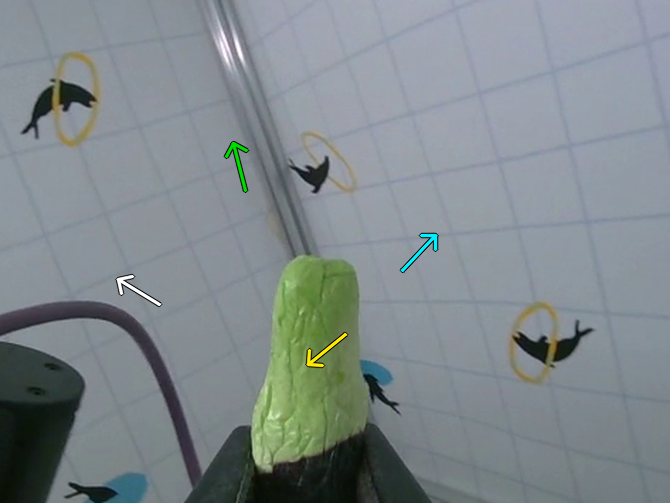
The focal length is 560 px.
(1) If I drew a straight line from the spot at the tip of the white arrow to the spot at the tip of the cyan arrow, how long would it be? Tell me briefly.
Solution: About 15.3 inches apart.
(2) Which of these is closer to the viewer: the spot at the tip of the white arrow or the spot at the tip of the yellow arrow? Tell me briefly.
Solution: I'd say the spot at the tip of the yellow arrow.
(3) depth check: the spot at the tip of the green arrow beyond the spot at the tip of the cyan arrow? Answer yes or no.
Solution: Yes.
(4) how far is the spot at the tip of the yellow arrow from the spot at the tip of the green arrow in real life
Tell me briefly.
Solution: Somewhere around 29.0 inches.
